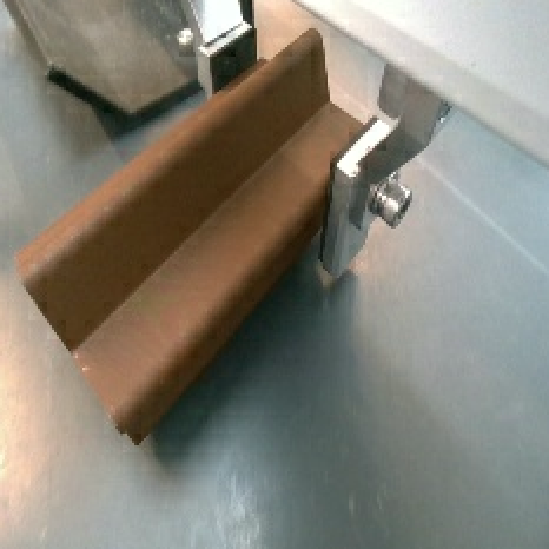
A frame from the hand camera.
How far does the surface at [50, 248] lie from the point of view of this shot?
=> 0.105 metres from the camera.
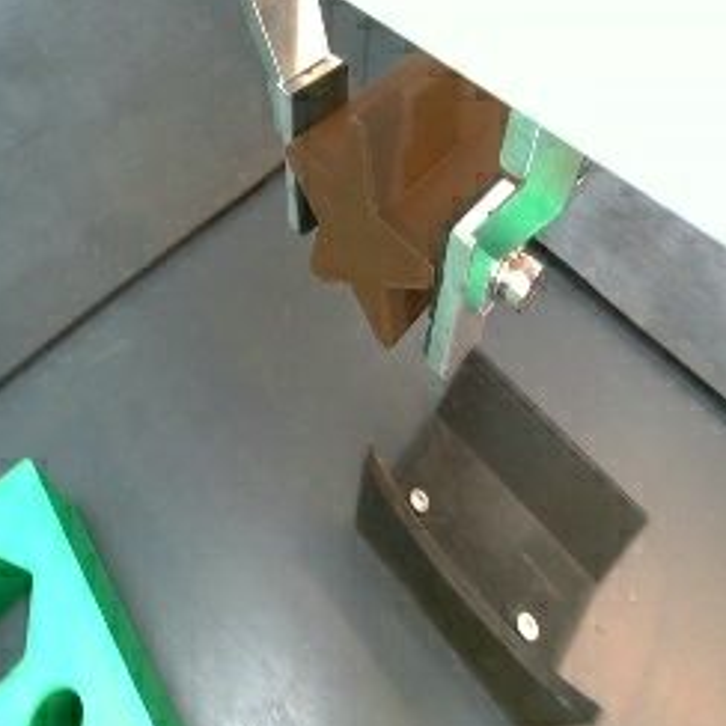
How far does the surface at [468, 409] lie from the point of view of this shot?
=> 0.294 metres from the camera.
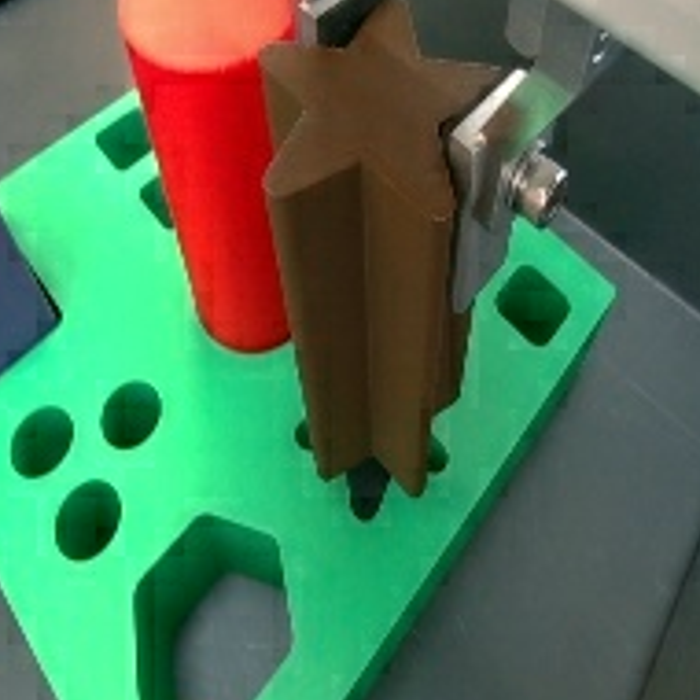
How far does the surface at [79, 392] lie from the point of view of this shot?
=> 0.224 metres from the camera.
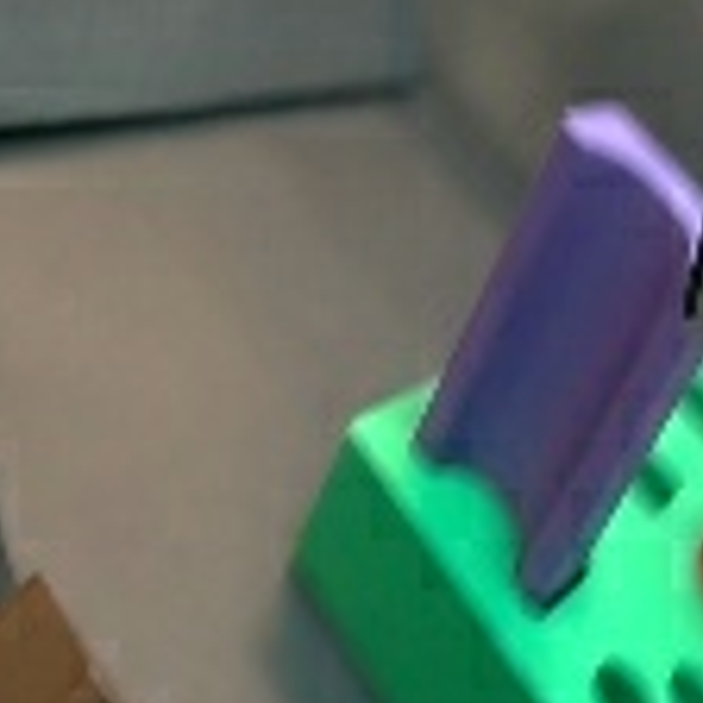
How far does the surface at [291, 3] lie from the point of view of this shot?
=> 0.540 metres from the camera.
